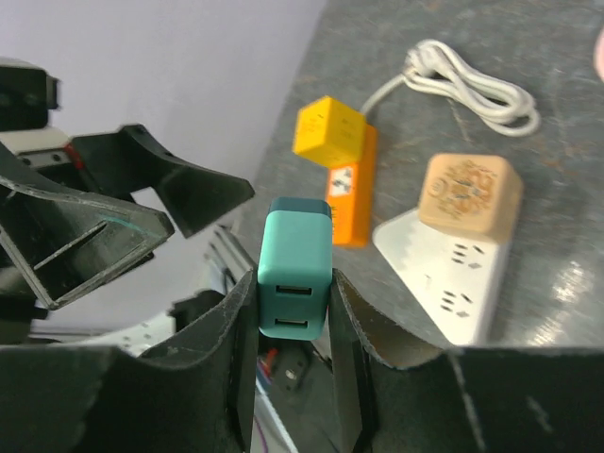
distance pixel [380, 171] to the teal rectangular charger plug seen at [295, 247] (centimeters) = 34.6
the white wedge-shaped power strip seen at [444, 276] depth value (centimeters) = 32.1
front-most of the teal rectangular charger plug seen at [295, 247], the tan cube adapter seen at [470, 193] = teal rectangular charger plug
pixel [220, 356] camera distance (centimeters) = 7.3
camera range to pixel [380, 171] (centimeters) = 45.6
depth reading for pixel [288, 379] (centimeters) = 49.7
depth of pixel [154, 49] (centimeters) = 61.0
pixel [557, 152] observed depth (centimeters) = 30.2
